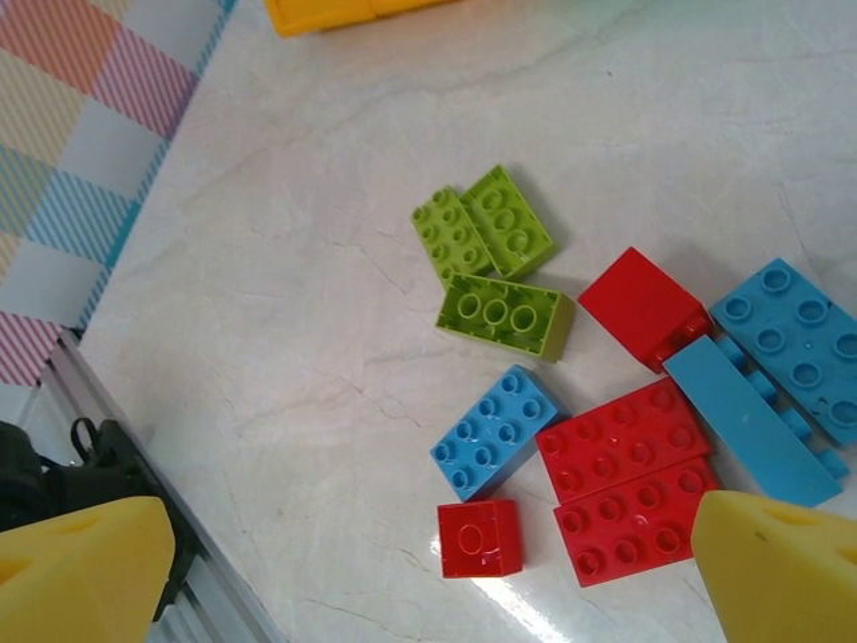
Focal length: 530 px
more remote of the lime green lego seen at x=528, y=320 and the blue brick seen at x=798, y=335 = lime green lego
the lime green lego seen at x=528, y=320 breadth (centimeters) = 3.1
the blue brick seen at x=798, y=335 distance from the lime green brick seen at x=447, y=235 (centimeters) = 17.8
lens-to-lime green brick seen at x=447, y=235 distance (centimeters) = 30.6
